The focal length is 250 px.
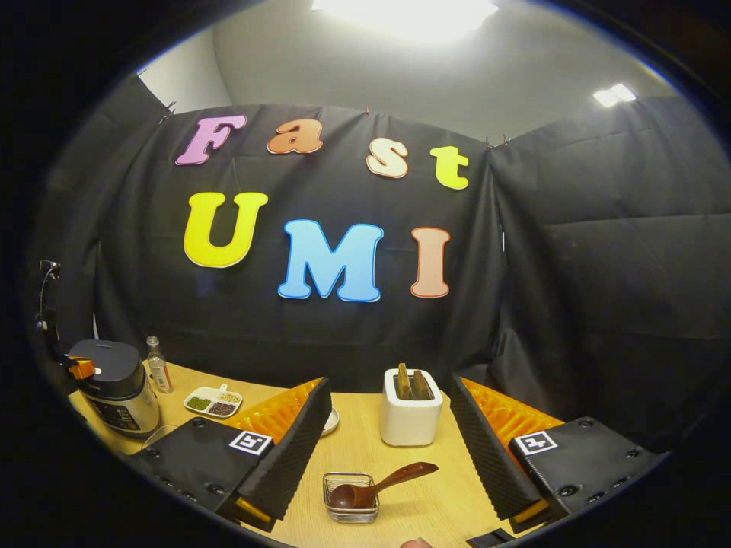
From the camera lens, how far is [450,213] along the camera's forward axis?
1047mm

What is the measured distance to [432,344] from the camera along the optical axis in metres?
0.96

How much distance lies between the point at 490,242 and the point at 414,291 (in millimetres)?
447

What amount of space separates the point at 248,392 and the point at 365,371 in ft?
1.50

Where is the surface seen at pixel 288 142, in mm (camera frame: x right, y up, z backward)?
(-356, 655, -904)

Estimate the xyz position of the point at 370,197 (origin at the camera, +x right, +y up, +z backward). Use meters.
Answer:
(0.015, 0.355, -0.964)

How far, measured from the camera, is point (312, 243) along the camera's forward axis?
2.907ft

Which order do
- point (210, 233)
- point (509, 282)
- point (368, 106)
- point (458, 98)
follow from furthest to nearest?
point (458, 98)
point (368, 106)
point (509, 282)
point (210, 233)

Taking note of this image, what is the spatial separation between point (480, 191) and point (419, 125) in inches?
21.32

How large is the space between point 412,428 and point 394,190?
0.97 meters

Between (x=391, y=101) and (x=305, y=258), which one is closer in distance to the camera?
(x=305, y=258)

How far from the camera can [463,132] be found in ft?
4.06

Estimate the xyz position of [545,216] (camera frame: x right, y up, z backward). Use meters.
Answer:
(0.705, 0.268, -0.756)

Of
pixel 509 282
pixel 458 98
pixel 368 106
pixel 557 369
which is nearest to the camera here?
pixel 557 369

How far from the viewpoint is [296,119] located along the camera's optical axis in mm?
930

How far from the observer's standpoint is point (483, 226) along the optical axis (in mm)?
1041

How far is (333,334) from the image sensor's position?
0.87 m

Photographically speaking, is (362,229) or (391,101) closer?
(362,229)

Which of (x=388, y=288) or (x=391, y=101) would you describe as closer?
(x=388, y=288)

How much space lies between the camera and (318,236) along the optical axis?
0.89 meters

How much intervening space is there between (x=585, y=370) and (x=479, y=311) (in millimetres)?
547

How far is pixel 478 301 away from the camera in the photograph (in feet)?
3.17

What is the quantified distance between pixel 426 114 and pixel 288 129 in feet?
3.05
